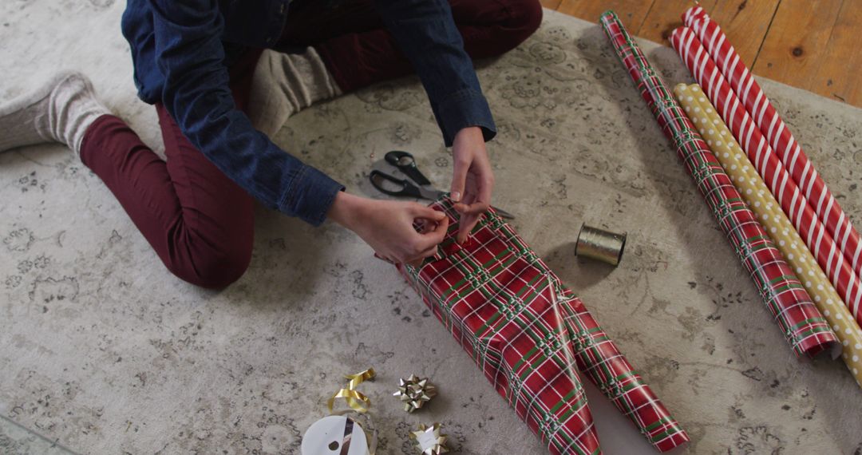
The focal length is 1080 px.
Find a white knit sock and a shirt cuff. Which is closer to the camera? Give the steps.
White knit sock: at (287, 87), depth ≈ 170.1 cm
Shirt cuff: at (310, 195), depth ≈ 138.0 cm
Comparison: 138.0 < 170.1
Closer to the camera: shirt cuff
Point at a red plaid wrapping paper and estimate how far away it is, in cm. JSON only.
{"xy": [728, 205], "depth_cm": 155.9}
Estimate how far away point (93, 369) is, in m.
1.507
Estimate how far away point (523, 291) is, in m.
1.451
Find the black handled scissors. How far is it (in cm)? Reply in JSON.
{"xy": [408, 186], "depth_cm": 160.8}
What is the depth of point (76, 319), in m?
1.549
